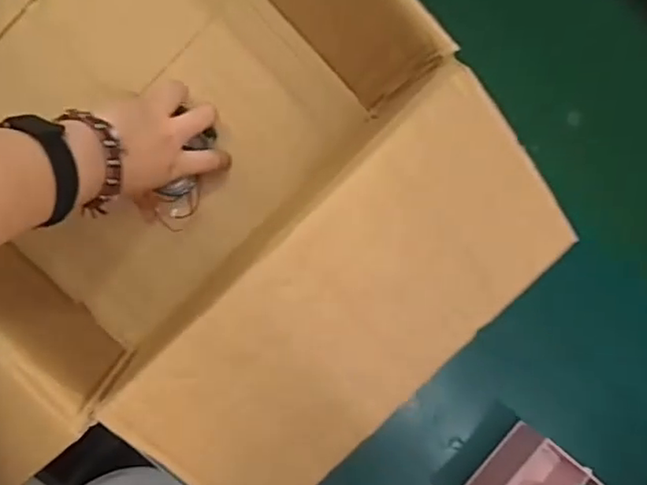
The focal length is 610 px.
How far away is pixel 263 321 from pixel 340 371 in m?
0.06

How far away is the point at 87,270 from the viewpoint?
512 mm

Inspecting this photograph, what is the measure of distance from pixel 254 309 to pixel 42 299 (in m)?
0.22

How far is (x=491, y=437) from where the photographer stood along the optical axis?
23.26 inches

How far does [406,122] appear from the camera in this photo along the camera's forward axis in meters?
0.37

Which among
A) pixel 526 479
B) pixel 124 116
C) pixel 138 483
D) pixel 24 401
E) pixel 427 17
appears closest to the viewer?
pixel 24 401

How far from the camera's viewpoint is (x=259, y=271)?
35.9cm

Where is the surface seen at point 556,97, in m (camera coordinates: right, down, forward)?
(0.210, -0.130, 0.607)

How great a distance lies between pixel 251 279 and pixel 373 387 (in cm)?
11.3

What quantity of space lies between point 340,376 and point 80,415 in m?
0.16

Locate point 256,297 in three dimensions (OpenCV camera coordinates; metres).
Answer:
(-0.040, 0.033, 0.360)

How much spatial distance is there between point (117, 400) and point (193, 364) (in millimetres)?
48

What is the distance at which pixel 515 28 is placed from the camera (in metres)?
0.60

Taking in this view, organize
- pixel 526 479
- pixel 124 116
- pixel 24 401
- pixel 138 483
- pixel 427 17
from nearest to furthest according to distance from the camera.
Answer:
pixel 24 401
pixel 427 17
pixel 124 116
pixel 138 483
pixel 526 479

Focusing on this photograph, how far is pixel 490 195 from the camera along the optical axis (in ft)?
1.30

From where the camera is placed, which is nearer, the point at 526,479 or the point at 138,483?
the point at 138,483

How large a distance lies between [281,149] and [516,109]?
23.9cm

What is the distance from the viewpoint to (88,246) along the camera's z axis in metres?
0.51

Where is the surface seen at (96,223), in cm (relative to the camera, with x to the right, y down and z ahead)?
(-19.6, -1.6, 51.2)

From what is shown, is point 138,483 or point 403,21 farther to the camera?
point 138,483

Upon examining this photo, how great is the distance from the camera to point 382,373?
15.85 inches

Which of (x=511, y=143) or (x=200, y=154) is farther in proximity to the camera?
(x=200, y=154)

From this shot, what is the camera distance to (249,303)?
1.177 feet
